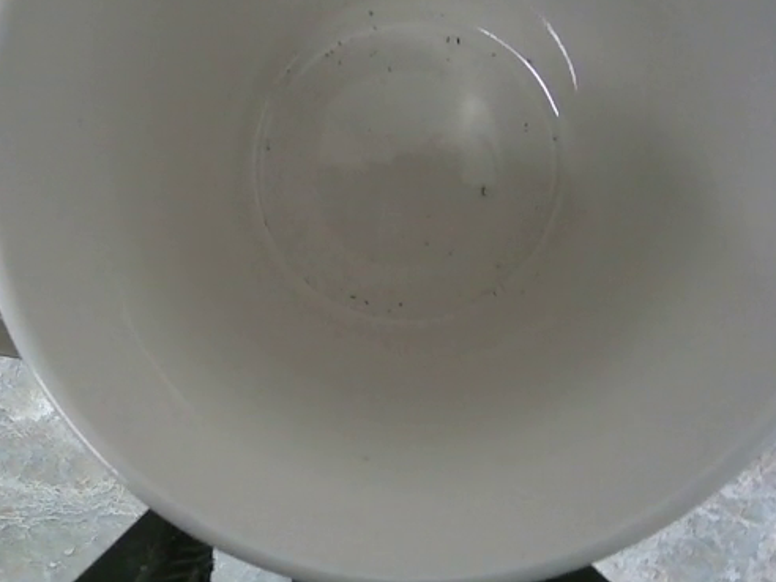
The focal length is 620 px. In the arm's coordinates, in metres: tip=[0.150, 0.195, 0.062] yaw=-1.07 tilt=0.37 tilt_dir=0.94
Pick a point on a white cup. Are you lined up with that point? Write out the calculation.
White cup: pixel (414, 213)
Going straight down, the gripper lands at: (373, 393)
Offset right in the picture: about 0.010 m
Offset up in the picture: about 0.043 m
Picture right, in the arm's axes = (cos(yaw), sin(yaw)) = (cos(-1.07), sin(-1.07)) = (0.480, -0.877)
Picture up, in the arm's axes = (-sin(yaw), cos(yaw)) = (0.877, 0.480)
Move = offset right * picture right + offset up * picture up = 0.010 * (0.480, -0.877) + 0.043 * (0.877, 0.480) = (0.043, 0.012) m
New position = tip + move = (0.150, 0.195) + (0.043, 0.012) = (0.193, 0.207) m
Length of the move = sqrt(0.043^2 + 0.012^2) = 0.045 m
Lined up (within 0.02 m)? 0.045 >= 0.02, so no
